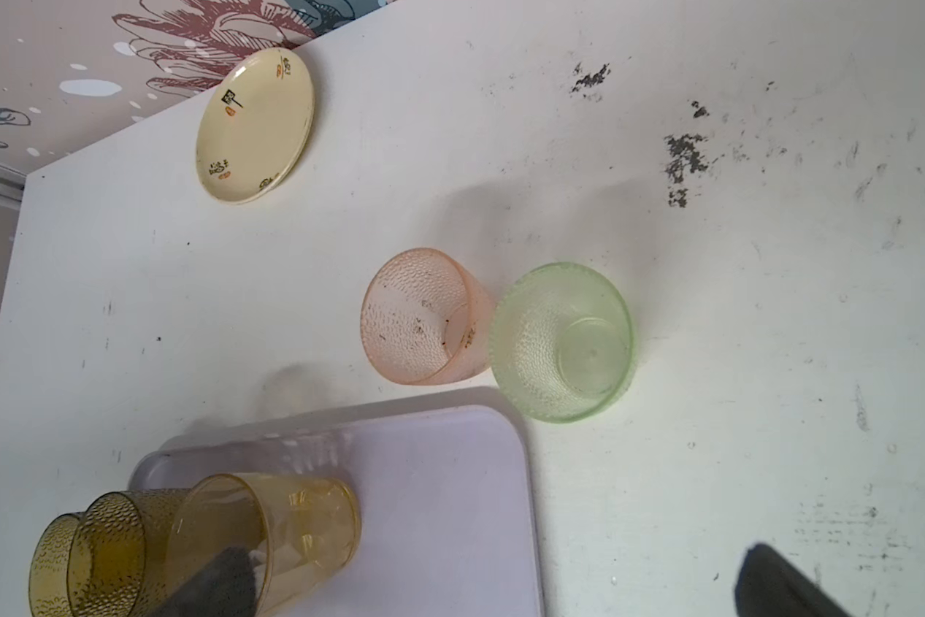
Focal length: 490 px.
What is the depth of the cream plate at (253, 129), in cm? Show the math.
Real span: about 15.0 cm
Edges: (225, 202), (286, 50)
Span in the image = sqrt((286 - 225)^2 + (202 - 50)^2) = 164 px
Depth = focal length * real span / span in the image = 490 * 15.0 / 164 = 44.8 cm
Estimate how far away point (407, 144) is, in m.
0.409
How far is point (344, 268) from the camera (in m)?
0.409
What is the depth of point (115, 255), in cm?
54.7
